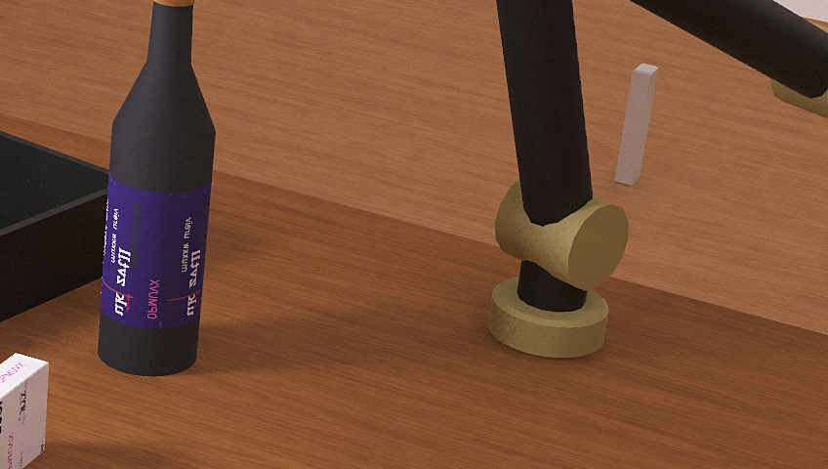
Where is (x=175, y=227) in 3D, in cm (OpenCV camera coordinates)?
(-17.5, -0.5, 149.9)

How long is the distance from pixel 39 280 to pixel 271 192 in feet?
1.116

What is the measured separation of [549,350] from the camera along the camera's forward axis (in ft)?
5.396

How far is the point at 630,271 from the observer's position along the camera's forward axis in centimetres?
398.8

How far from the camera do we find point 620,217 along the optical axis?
1638 millimetres

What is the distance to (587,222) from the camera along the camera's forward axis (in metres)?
1.608

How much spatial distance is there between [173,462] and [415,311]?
1.117 feet

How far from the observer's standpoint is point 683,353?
1693mm

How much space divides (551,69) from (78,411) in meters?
0.431

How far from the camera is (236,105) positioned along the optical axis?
4607mm

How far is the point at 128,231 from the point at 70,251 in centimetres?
16.3

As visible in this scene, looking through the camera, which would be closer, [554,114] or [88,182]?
[554,114]

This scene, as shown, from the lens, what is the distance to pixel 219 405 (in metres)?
1.514

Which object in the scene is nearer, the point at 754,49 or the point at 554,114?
the point at 554,114

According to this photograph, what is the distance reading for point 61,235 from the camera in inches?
64.23

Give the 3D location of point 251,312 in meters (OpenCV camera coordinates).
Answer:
(-0.133, 0.063, 1.668)

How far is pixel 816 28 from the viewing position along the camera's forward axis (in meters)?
1.723

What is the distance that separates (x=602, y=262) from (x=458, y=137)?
294.9cm

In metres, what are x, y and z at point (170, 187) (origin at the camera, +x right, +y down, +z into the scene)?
(-0.177, -0.034, 1.485)

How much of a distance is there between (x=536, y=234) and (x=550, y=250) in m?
0.018
